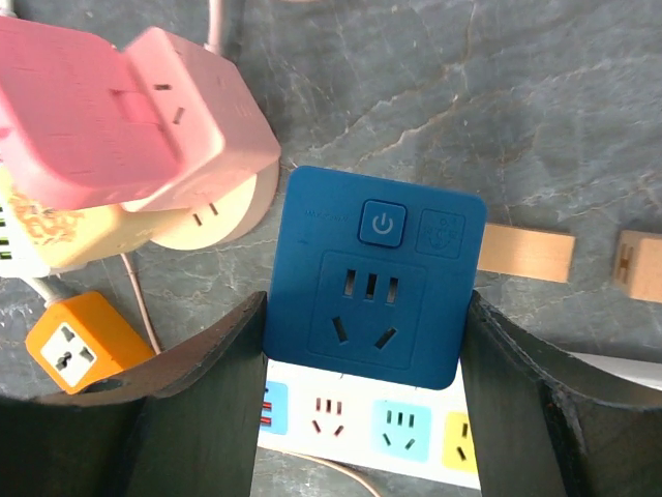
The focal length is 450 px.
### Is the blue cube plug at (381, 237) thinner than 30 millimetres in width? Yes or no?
no

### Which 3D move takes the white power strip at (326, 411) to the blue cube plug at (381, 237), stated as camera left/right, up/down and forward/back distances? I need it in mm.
29 millimetres right / 97 millimetres up / 132 millimetres back

